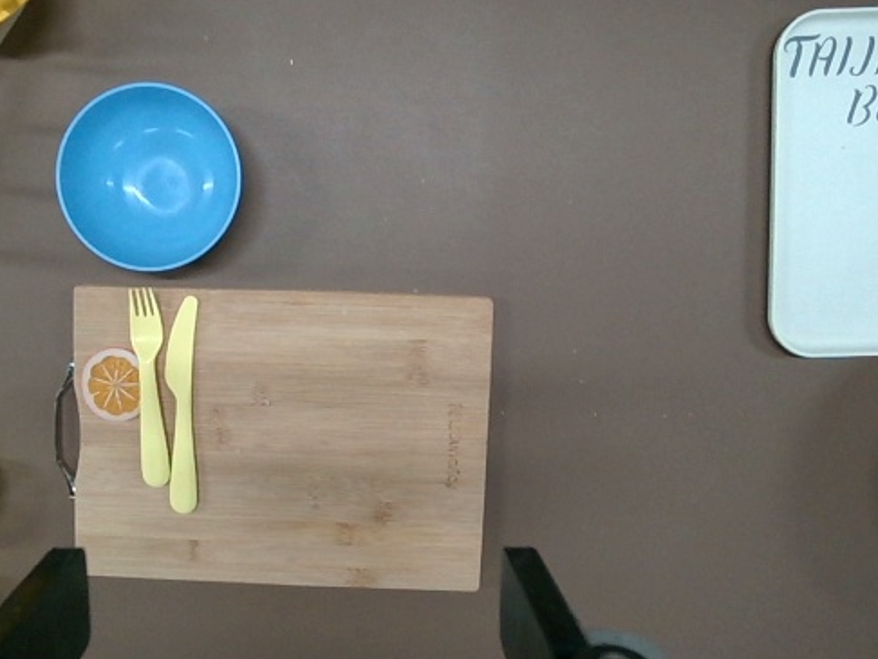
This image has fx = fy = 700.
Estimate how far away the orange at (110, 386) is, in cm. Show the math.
True size ≈ 5.7 cm
Edge pixels: (110, 349), (110, 419)
Size in the image = 419 - 349 = 70 px
Distance from the camera = focal length × true size / size in the image = 700 × 5.7 / 70 = 57.0 cm
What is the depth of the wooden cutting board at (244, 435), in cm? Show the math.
True size ≈ 32.2 cm
Edge pixels: (82, 430), (484, 444)
Size in the image = √((484 - 82)² + (444 - 430)²) = 402 px
Distance from the camera = focal length × true size / size in the image = 700 × 32.2 / 402 = 56.1 cm
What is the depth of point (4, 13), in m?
0.475
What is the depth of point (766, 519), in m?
0.566
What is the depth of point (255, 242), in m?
0.561
